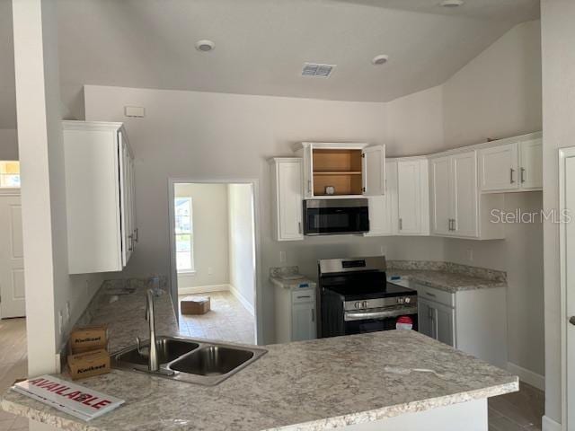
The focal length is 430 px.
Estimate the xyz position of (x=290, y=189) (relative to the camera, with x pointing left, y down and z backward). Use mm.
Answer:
(-33, -280, -4508)

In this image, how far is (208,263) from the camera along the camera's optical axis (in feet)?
28.4

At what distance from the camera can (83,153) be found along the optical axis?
247cm

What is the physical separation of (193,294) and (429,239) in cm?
514

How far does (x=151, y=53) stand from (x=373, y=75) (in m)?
2.19

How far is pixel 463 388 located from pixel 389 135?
3.90 meters

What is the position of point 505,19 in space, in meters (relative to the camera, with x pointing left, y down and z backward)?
(-1.85, -1.67, -3.62)

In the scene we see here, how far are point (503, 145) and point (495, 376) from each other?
2497 mm

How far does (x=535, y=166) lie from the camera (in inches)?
134

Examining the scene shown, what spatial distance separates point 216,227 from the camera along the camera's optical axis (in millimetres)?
8703

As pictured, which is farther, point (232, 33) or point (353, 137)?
point (353, 137)

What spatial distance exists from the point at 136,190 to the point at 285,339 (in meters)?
2.17

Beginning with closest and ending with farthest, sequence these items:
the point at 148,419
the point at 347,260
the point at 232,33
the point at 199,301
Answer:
the point at 148,419 → the point at 232,33 → the point at 347,260 → the point at 199,301

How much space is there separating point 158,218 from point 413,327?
9.14 feet

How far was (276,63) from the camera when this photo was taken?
4004mm

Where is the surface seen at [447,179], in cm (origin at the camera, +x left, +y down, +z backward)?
(-164, -37, -436)

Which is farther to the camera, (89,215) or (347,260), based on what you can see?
(347,260)

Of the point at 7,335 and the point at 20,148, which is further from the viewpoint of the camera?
the point at 7,335

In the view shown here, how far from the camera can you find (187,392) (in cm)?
169

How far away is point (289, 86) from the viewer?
14.8 ft

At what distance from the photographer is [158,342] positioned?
2373 mm

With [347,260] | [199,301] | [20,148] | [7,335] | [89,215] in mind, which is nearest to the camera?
[20,148]

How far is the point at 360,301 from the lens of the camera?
4.00m
